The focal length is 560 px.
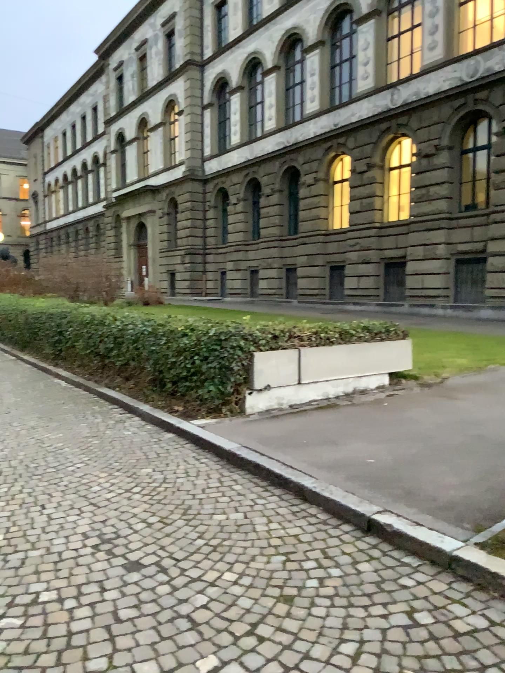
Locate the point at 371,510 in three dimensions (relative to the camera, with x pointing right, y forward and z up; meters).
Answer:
(0.76, 3.55, -1.15)

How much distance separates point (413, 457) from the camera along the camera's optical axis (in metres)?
4.48

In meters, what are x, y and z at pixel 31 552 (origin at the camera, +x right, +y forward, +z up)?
(-1.27, 3.21, -1.29)

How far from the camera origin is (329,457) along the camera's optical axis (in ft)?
15.0

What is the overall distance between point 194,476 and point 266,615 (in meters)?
2.02

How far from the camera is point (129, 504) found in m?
3.90

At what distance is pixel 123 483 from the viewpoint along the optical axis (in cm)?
431

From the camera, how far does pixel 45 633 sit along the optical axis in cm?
245

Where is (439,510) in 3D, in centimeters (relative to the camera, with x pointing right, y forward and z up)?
(118, 350, -114)

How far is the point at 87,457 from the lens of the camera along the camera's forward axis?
4.93 metres

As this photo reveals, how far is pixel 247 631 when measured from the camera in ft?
8.09

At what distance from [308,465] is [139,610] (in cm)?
201

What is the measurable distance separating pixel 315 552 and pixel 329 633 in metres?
0.75

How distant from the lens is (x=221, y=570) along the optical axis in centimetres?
299

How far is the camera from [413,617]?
2.56m
